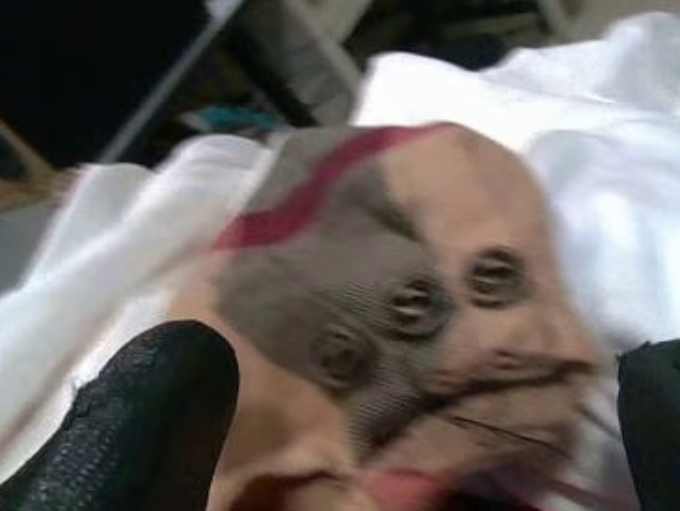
1. Can you tell how far the spot at (485, 187) is from the camera (centimetres)?
14.1 centimeters
2. Can you tell how far the spot at (325, 327) is from the camera (centimetres)?
12.8 centimeters
3. Can you tell how far the tan shirt at (397, 304) is from the camera (centimetres)?
12.4 centimeters
4. Can you tell how far the spot at (224, 13) is from the camera (centimetres)?
86.5 centimeters
5. Can you tell how far the spot at (336, 383) is from the camera (centimetres)?
12.3 centimeters
6. Can you tell how far the spot at (377, 331) is from the camera (centimetres)?
12.3 centimeters
7. Find which of the spot at (66, 342) and the spot at (654, 340) lies farther from the camera.
The spot at (66, 342)
8. If you measured straight from the spot at (336, 383) to the tan shirt at (397, 304) with a ruler, what would you get (centimetres)?
1.6 centimeters
